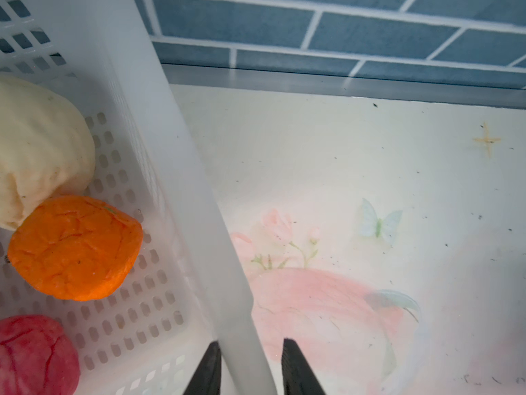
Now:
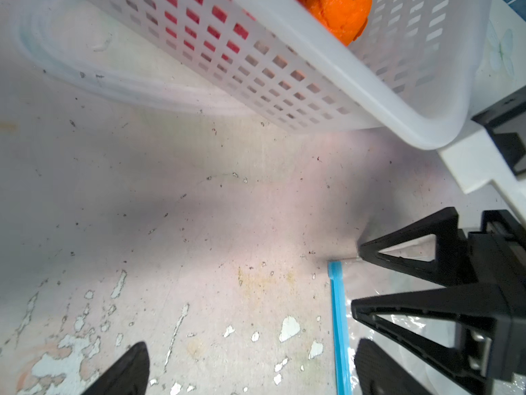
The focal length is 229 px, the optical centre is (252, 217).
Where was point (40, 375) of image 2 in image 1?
out of view
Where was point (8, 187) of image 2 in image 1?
out of view
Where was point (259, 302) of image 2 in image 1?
out of view
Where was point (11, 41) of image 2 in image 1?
out of view
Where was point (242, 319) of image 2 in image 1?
out of view
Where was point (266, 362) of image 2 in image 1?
out of view
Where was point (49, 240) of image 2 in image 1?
out of view
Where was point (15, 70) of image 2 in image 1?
out of view
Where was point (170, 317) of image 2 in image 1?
out of view
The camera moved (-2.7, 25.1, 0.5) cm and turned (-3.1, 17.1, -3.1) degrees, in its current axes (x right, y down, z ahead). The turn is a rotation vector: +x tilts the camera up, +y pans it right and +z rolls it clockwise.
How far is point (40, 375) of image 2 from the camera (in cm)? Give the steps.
In image 1: out of view, so can't triangulate
Depth ≈ 12.8 cm
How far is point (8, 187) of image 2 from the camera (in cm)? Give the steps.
In image 1: out of view, so can't triangulate
Depth ≈ 12.6 cm
